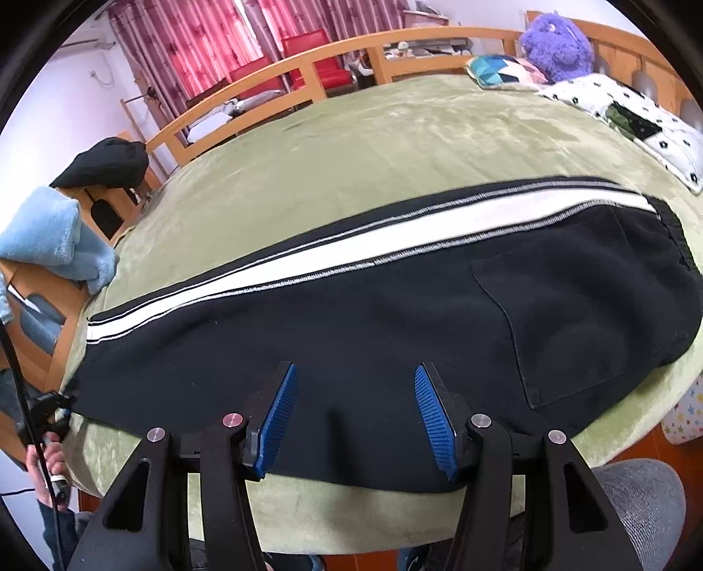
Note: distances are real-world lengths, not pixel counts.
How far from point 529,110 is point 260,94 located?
1.73 meters

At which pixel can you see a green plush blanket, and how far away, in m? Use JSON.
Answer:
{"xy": [395, 145], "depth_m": 0.461}

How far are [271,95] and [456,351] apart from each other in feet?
6.54

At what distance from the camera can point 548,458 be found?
54mm

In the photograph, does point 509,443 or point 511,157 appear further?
point 511,157

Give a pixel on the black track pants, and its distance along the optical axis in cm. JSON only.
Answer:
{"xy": [351, 316], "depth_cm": 23.4}

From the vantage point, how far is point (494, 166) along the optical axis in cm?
34.3

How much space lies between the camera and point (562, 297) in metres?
0.18

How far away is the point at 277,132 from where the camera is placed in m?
0.77

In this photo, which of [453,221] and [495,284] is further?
[453,221]

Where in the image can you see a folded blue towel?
(48, 232)

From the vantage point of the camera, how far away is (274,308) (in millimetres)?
262

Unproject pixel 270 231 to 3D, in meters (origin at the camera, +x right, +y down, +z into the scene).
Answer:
(-0.129, -0.102, 0.385)

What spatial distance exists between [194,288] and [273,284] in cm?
13.8

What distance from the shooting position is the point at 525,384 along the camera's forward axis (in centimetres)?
15.7

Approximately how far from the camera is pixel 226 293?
0.945ft

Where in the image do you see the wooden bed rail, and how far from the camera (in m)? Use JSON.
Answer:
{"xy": [273, 75], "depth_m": 0.738}

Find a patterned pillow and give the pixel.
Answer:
(636, 123)

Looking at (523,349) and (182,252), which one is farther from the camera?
(182,252)

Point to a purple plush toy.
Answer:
[558, 44]

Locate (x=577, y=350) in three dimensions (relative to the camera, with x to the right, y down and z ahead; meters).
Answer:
(0.167, 0.039, 0.153)

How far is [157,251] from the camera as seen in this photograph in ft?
1.71

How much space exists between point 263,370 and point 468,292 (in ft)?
0.62
